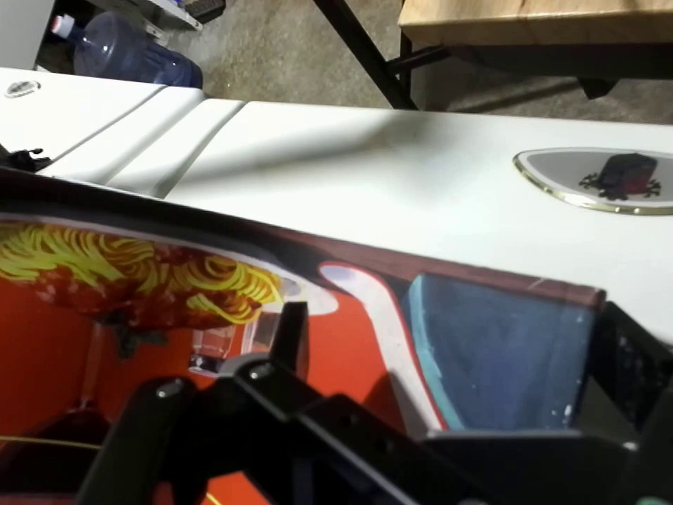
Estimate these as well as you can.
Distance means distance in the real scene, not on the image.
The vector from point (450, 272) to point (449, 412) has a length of 0.043 metres.
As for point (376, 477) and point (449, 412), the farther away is point (449, 412).
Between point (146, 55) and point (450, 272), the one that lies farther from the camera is point (146, 55).
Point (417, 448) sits 0.083 metres from the camera.
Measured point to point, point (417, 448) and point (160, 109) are 0.383 metres apart.
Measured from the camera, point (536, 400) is 0.144 metres away.
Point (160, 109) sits 0.406 metres from the camera.
